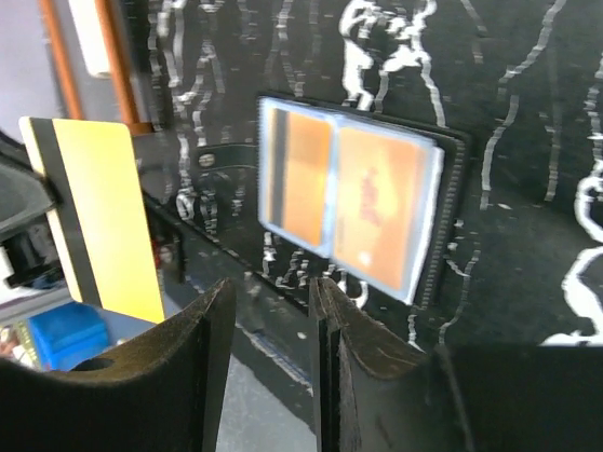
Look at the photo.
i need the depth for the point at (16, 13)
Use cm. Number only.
60.3
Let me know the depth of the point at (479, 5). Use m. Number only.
0.187
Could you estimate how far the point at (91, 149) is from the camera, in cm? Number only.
15.4
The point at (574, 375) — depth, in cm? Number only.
3.3
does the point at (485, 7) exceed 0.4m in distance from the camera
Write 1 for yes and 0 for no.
0
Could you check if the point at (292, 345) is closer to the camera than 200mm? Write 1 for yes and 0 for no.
0
